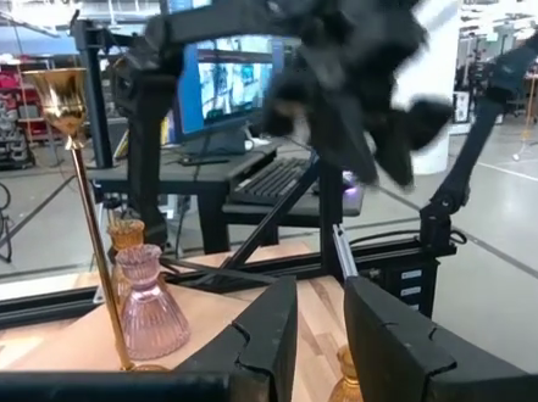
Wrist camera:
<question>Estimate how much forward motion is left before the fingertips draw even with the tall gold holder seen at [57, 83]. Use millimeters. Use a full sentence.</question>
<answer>The approach-axis offset between the TCP and the tall gold holder seen at [57, 83] is 139 millimeters.</answer>
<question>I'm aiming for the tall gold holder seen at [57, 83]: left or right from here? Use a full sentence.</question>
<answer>Compared with the jaws, the tall gold holder seen at [57, 83] is off to the left.</answer>
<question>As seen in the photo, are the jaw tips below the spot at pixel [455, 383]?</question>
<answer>No.</answer>
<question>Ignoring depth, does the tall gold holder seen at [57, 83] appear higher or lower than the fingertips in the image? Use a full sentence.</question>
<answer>The tall gold holder seen at [57, 83] is higher in the image.</answer>
